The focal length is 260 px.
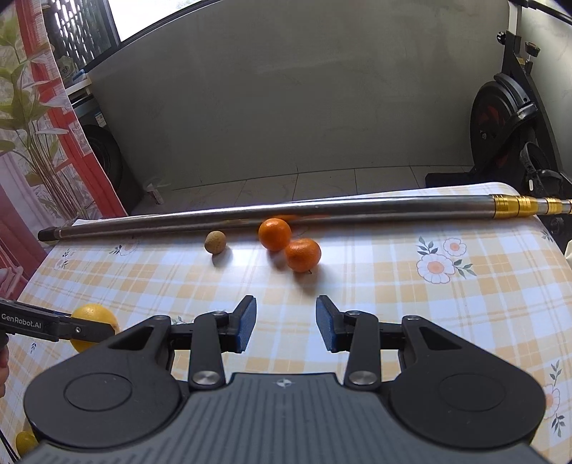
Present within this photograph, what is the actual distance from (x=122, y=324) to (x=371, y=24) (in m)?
1.269

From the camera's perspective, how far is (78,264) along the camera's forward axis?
1.251 feet

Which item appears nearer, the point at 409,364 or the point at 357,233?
the point at 409,364

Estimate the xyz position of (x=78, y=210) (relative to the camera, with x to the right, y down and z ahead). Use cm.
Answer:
(-76.4, -9.4, 77.5)

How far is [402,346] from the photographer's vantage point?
0.269 feet

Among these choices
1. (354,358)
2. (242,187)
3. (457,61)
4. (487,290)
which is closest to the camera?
(354,358)

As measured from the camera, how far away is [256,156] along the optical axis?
138.0cm

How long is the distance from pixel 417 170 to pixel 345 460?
1391 mm

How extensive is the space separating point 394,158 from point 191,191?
117.1 centimetres

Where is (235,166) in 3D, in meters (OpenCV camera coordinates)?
(-0.274, -0.390, 1.439)

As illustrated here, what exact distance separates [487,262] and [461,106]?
3.807ft

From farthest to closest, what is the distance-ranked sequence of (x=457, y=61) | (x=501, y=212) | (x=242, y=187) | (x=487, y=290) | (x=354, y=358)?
(x=242, y=187)
(x=457, y=61)
(x=501, y=212)
(x=487, y=290)
(x=354, y=358)

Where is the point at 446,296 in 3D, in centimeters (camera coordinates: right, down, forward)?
(14.7, 5.5, 20.6)

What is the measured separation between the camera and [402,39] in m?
0.829

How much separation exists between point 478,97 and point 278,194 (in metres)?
1.051

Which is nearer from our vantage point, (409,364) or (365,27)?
(409,364)

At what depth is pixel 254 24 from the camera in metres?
0.899

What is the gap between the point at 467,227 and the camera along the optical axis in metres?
0.256

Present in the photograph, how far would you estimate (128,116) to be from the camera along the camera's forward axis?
4.222 feet

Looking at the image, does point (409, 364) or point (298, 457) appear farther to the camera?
point (409, 364)

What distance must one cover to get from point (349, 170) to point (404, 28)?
0.781 meters

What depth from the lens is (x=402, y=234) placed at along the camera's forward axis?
0.902ft

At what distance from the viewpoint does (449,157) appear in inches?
44.99
